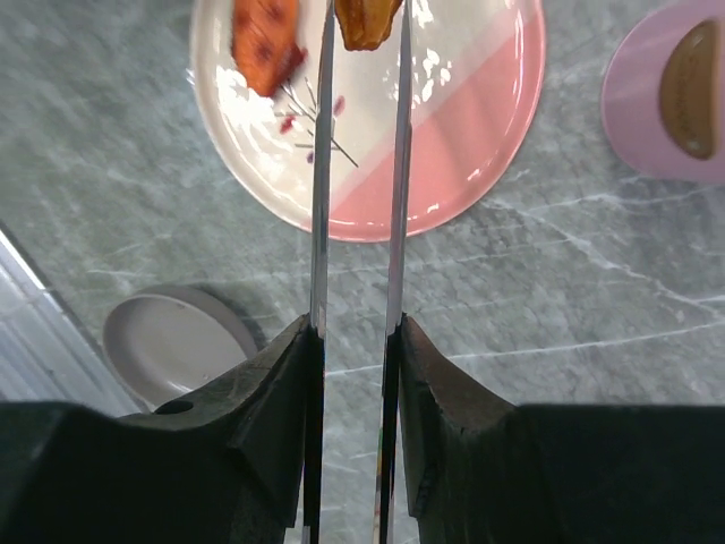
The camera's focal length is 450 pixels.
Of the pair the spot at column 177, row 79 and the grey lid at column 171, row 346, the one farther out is the grey lid at column 171, row 346.
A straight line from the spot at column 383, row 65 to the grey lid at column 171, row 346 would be 24.8 cm long.
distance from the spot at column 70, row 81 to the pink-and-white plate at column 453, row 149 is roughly 25.2 cm
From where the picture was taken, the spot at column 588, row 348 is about 32.2 cm away.
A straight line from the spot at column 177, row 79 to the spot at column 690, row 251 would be 35.9 cm long.
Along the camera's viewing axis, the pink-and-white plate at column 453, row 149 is 28.0 cm out.
